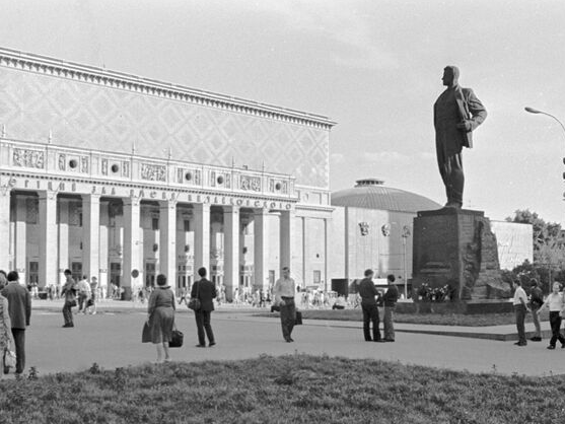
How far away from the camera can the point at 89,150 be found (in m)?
61.1

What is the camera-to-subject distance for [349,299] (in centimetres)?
6367

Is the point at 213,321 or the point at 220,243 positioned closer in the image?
the point at 213,321

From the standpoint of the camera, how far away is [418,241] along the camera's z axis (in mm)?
24710

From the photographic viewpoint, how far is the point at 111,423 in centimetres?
850

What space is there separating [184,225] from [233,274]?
6.53 meters

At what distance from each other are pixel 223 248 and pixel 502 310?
50.9 metres

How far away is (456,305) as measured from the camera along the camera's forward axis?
23.7 meters

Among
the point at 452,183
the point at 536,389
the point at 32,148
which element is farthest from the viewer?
the point at 32,148

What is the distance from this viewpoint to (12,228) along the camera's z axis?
59.8 meters

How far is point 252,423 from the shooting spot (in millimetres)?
8521

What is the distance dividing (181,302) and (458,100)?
34.6 m

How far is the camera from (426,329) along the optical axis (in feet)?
68.6

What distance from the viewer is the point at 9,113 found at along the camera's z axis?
6227cm

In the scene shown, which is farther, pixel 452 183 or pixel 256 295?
pixel 256 295

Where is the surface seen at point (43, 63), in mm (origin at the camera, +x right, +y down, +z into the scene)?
(-19192, -11914, 63958)

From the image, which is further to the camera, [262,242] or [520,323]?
[262,242]

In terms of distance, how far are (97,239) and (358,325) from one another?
39.7m

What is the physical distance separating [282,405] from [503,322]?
14.1 metres

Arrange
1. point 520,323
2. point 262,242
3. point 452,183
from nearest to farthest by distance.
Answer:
1. point 520,323
2. point 452,183
3. point 262,242

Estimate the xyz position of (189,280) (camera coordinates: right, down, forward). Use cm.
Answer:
(-836, 614, 7145)

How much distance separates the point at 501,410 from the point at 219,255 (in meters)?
65.3

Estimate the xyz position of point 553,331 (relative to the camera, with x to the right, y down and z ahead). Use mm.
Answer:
(5994, 2638, 17626)
